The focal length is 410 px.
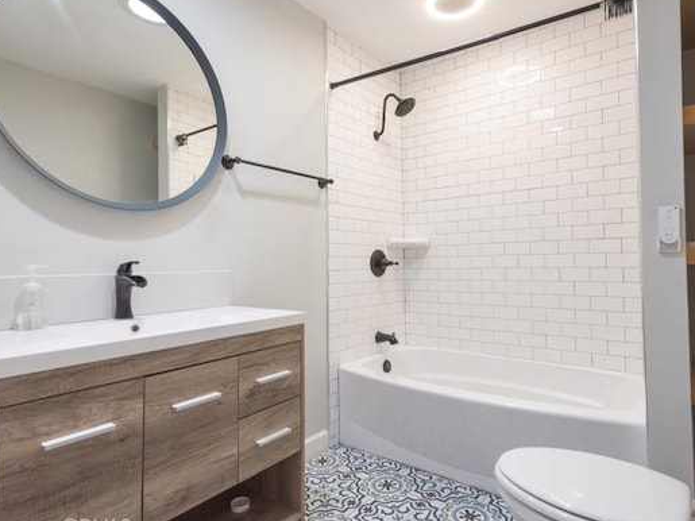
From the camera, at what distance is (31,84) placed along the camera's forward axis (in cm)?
143

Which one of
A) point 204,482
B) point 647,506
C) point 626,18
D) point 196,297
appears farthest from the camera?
point 626,18

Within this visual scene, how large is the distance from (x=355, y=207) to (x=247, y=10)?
1.27 m

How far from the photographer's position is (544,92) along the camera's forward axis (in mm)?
2526

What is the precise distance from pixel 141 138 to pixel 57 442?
1.17 metres

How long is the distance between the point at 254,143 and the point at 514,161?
1.68m

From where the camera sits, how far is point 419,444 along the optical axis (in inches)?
86.4

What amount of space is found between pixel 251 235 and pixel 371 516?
141cm

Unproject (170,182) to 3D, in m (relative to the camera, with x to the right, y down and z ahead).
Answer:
(-0.74, -0.33, 1.76)

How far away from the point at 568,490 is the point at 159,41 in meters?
2.21

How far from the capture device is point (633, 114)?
221 centimetres

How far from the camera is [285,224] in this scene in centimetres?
228

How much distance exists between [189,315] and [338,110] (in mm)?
1635

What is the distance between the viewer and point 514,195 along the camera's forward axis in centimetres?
265

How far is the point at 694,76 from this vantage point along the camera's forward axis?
1.95 meters

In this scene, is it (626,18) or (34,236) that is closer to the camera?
(34,236)

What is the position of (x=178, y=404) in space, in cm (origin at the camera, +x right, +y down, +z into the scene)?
(-48, 41, 121)

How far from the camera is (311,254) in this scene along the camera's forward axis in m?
2.44

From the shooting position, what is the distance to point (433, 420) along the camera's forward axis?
2132 mm

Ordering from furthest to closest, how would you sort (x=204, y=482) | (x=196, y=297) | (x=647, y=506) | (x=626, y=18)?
(x=626, y=18)
(x=196, y=297)
(x=204, y=482)
(x=647, y=506)

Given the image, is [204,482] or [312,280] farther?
[312,280]

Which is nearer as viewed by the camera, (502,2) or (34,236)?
(34,236)

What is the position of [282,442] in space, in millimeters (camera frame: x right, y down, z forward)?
(-235, 670, 1545)
